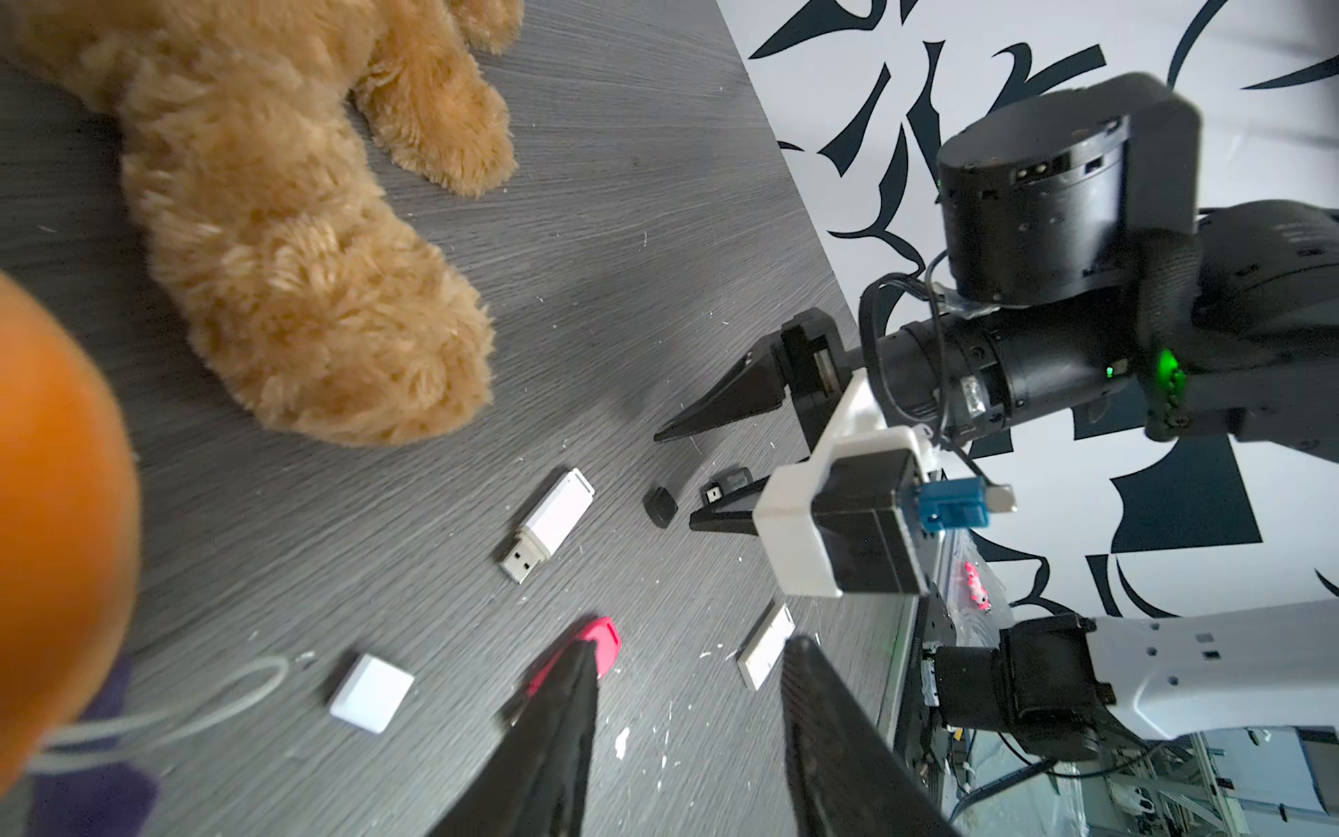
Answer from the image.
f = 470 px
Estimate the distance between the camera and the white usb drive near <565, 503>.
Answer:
~0.216 m
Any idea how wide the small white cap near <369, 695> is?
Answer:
~0.018 m
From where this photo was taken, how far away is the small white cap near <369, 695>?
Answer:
~0.146 m
